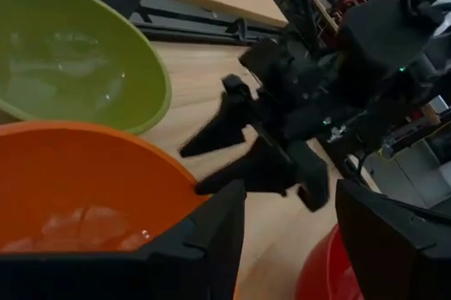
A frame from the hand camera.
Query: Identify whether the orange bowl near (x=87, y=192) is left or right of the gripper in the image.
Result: left
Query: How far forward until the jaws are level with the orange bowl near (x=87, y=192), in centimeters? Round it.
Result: around 13 cm
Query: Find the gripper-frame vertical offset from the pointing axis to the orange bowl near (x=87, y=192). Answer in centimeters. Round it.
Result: down 7 cm
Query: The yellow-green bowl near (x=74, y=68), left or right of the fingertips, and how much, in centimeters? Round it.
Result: left 24 cm
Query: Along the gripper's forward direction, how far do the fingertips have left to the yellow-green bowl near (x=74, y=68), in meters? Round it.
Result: around 0.24 m
